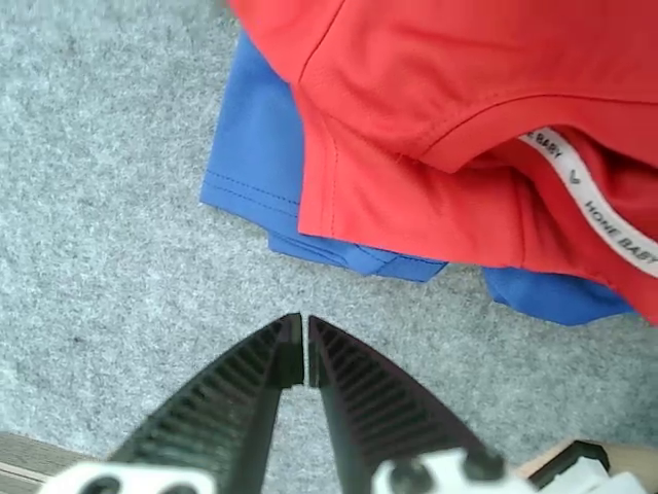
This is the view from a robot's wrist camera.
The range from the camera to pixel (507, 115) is 0.154 m.
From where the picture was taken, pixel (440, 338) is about 0.236 m away.
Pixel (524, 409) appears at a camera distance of 0.237 m.
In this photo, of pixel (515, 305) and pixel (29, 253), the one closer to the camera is pixel (515, 305).
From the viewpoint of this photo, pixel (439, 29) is 0.160 m away.
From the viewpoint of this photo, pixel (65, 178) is 0.246 m away.
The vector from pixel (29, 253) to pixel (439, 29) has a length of 0.241 m.
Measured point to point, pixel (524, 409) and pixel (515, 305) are 0.078 m apart.
